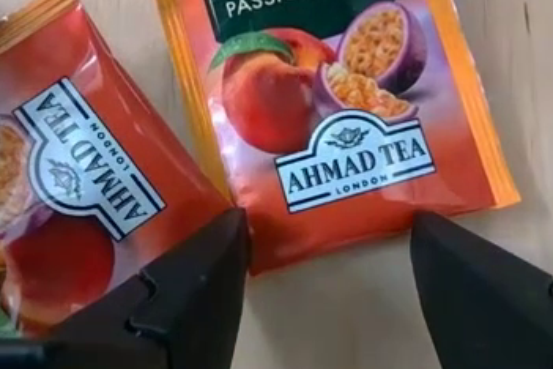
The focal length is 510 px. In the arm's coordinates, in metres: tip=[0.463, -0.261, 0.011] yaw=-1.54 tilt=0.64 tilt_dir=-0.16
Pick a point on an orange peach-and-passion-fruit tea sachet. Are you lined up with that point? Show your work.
Orange peach-and-passion-fruit tea sachet: pixel (334, 98)
Spot straight below the gripper: (337, 238)
Error right in the picture ≈ -0.002 m
Error up in the picture ≈ 0.027 m
Picture right, in the arm's axes = (cos(yaw), sin(yaw)) = (cos(-1.54), sin(-1.54)) = (0.031, -1.000)
Picture up, in the arm's axes = (-sin(yaw), cos(yaw)) = (1.000, 0.031)
Move = error right × picture right + error up × picture up = -0.002 × (0.031, -1.000) + 0.027 × (1.000, 0.031) = (0.027, 0.003) m
Target = tip + move = (0.463, -0.261) + (0.027, 0.003) = (0.490, -0.258) m
Distance to move = √(0.027² + 0.003²) = 0.027 m
Lined up (within 0.02 m)? 0.027 ≥ 0.02, so no
